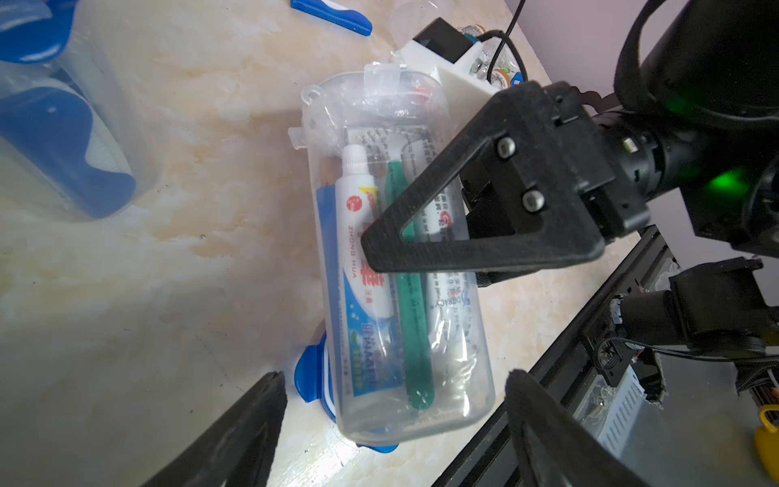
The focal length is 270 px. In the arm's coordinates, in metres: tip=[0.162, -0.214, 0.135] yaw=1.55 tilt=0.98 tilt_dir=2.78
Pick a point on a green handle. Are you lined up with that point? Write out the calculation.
Green handle: pixel (415, 337)
Where the gripper would land if it went straight down: (388, 386)
Error right in the image ~ 0.007 m
Error up in the image ~ 0.015 m
Image right, in the arm's axes = (cos(yaw), sin(yaw)) = (cos(1.55), sin(1.55)) = (0.021, 1.000)
Image up, in the arm's axes = (-sin(yaw), cos(yaw)) = (-1.000, 0.021)
Move = error right * image right + error up * image up = 0.007 * (0.021, 1.000) + 0.015 * (-1.000, 0.021) = (-0.015, 0.007) m
Goal = tip + move = (0.162, -0.214) + (-0.015, 0.007) = (0.147, -0.207) m
Distance to move = sqrt((-0.015)**2 + 0.007**2) = 0.017 m
Lined up (within 0.02 m)? 0.017 < 0.02, so yes
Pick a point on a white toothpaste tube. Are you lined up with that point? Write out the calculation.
White toothpaste tube: pixel (360, 262)
Where the gripper would land if it went straight down: (388, 386)
Error right in the image ~ -0.015 m
Error up in the image ~ 0.040 m
Image right, in the arm's axes = (cos(yaw), sin(yaw)) = (cos(1.55), sin(1.55)) = (0.021, 1.000)
Image up, in the arm's axes = (-sin(yaw), cos(yaw)) = (-1.000, 0.021)
Move = error right * image right + error up * image up = -0.015 * (0.021, 1.000) + 0.040 * (-1.000, 0.021) = (-0.040, -0.014) m
Goal = tip + move = (0.162, -0.214) + (-0.040, -0.014) = (0.122, -0.228) m
Distance to move = sqrt((-0.040)**2 + (-0.014)**2) = 0.042 m
Lined up (within 0.02 m)? 0.042 >= 0.02, so no
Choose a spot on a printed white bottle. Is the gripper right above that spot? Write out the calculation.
Printed white bottle: pixel (446, 295)
Where the gripper would land if it went straight down: (388, 386)
Error right in the image ~ 0.017 m
Error up in the image ~ 0.029 m
Image right, in the arm's axes = (cos(yaw), sin(yaw)) = (cos(1.55), sin(1.55)) = (0.021, 1.000)
Image up, in the arm's axes = (-sin(yaw), cos(yaw)) = (-1.000, 0.021)
Move = error right * image right + error up * image up = 0.017 * (0.021, 1.000) + 0.029 * (-1.000, 0.021) = (-0.029, 0.018) m
Goal = tip + move = (0.162, -0.214) + (-0.029, 0.018) = (0.133, -0.196) m
Distance to move = sqrt((-0.029)**2 + 0.018**2) = 0.034 m
Lined up (within 0.02 m)? 0.034 >= 0.02, so no
